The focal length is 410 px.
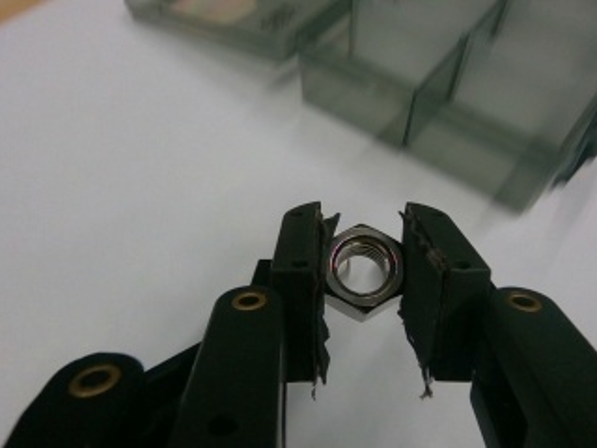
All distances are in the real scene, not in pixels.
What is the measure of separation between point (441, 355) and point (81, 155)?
0.200 metres

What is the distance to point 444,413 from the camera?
0.452 feet

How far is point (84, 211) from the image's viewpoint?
191mm

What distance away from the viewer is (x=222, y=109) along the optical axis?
0.221 meters

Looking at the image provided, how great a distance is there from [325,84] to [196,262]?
0.338 feet

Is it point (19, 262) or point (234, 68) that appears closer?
point (19, 262)

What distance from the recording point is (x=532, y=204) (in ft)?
0.552

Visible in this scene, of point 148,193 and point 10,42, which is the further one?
point 10,42

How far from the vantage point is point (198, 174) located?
0.653 feet

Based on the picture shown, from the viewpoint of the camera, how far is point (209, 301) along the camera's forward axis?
0.541ft

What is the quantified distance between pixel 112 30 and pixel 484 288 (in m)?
0.280

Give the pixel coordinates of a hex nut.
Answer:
(368, 271)

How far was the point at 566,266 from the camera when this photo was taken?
6.41 inches

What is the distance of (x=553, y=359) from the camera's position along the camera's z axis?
2.03 inches

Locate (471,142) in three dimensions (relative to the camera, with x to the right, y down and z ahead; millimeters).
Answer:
(72, -34, 165)

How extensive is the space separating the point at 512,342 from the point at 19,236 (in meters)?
0.202

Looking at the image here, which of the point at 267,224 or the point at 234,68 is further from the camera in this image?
the point at 234,68

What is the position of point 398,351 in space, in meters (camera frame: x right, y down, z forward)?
(0.038, 0.048, 0.150)
